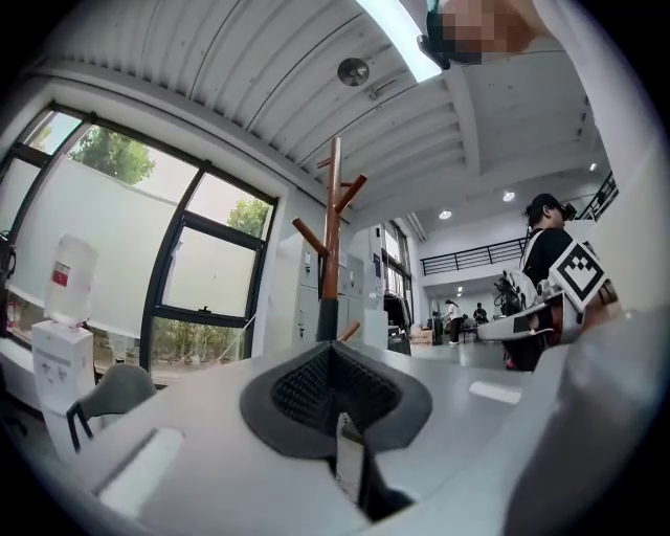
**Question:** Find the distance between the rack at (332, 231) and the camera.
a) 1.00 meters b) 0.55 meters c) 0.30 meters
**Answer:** c

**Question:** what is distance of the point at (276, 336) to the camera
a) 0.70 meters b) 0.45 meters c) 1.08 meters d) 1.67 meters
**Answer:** c

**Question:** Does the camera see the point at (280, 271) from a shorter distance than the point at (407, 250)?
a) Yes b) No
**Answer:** a

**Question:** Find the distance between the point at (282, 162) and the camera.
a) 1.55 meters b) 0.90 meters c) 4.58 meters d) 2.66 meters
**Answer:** a

